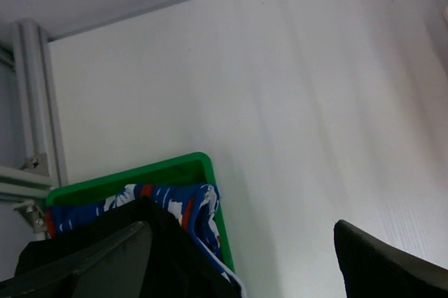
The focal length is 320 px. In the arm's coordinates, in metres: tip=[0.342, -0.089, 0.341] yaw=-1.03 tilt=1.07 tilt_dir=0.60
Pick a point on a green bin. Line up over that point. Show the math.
Green bin: at (136, 176)
Where the gripper would land: (265, 242)
Error right in the picture ≈ -0.178 m
Error up in the picture ≈ 0.090 m
Picture right, in the arm's axes = (cos(yaw), sin(yaw)) = (cos(-1.03), sin(-1.03)) = (0.515, -0.857)
Picture up, in the arm's axes = (-sin(yaw), cos(yaw)) = (0.857, 0.515)
Move = error right × picture right + error up × picture up = -0.178 × (0.515, -0.857) + 0.090 × (0.857, 0.515) = (-0.015, 0.199) m
Goal = tip + move = (0.342, -0.089) + (-0.015, 0.199) = (0.327, 0.110) m
Distance to move = √((-0.015)² + 0.199²) = 0.200 m
Lined up before the move (within 0.02 m)? 0.200 ≥ 0.02, so no
